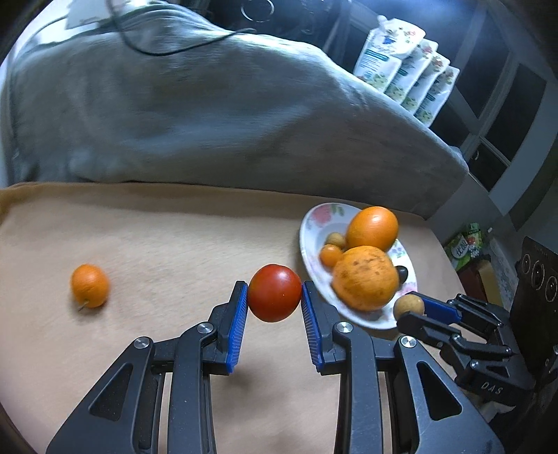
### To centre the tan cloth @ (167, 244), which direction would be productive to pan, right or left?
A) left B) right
A)

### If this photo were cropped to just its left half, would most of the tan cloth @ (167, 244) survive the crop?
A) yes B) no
A)

